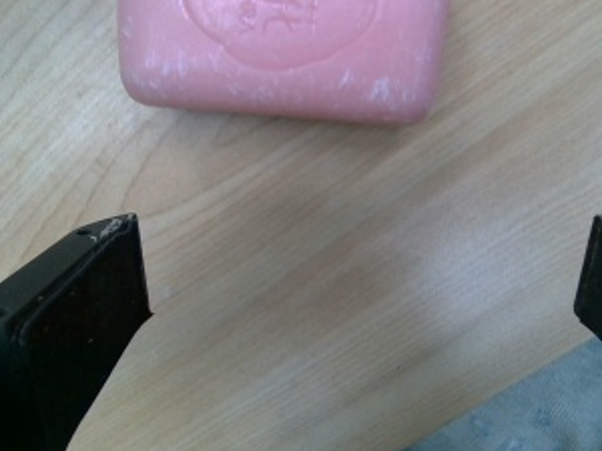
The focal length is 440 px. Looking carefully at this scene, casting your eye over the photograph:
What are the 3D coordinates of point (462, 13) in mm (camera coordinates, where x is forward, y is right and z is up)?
(120, 46, 60)

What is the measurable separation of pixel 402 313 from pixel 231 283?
5.8 cm

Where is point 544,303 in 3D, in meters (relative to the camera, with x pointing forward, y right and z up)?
(0.141, 0.081, -0.026)

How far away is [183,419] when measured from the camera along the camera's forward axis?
0.16 meters

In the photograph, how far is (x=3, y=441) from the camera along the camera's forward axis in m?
0.06

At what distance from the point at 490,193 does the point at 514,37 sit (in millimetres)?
45

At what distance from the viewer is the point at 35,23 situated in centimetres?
12.7

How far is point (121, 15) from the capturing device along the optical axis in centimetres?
9.9

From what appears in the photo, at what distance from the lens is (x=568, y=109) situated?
12.5 cm

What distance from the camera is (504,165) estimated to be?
0.428ft

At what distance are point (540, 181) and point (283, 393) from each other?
11.1cm

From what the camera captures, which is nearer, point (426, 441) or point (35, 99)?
point (35, 99)

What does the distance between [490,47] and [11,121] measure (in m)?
0.14

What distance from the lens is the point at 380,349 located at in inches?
5.86

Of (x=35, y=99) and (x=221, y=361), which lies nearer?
(x=35, y=99)

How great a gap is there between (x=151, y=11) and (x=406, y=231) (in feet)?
0.30

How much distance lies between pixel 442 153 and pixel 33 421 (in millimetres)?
117

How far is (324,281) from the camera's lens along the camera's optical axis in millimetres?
143

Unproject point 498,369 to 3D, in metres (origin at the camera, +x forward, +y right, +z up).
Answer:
(0.148, 0.069, -0.050)

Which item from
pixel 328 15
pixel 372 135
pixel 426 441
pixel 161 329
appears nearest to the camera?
pixel 328 15

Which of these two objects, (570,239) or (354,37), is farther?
(570,239)

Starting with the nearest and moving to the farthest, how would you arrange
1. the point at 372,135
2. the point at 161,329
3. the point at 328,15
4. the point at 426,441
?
the point at 328,15
the point at 372,135
the point at 161,329
the point at 426,441

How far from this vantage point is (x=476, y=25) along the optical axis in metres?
0.12
